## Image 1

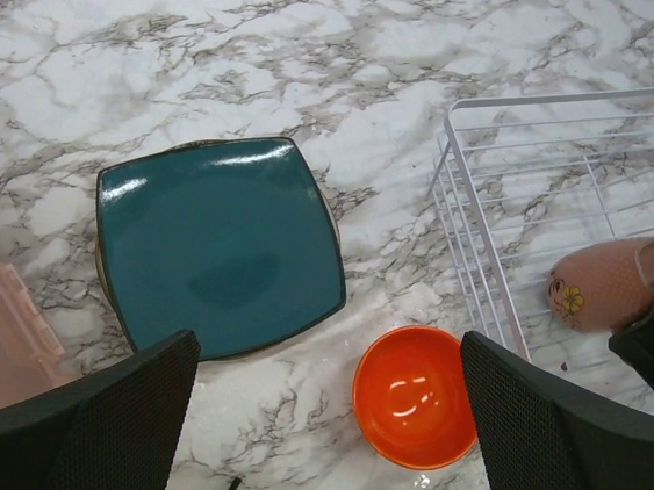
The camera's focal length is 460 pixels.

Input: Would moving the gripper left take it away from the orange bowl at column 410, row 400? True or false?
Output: True
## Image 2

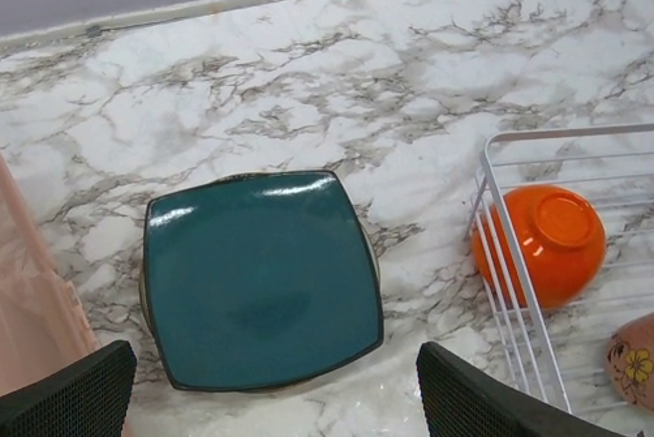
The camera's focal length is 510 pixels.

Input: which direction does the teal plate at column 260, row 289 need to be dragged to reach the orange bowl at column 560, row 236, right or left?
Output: Right
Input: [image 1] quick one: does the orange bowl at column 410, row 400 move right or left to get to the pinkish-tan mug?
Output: Right
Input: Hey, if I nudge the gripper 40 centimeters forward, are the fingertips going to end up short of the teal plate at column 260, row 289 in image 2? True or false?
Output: False
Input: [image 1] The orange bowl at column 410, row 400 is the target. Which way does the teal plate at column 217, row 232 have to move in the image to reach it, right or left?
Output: Right
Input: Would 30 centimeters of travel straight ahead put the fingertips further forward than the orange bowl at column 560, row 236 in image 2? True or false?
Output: True
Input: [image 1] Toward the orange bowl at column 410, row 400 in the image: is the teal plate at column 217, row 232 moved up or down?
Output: Down
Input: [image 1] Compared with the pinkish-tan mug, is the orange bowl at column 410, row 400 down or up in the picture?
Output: Down
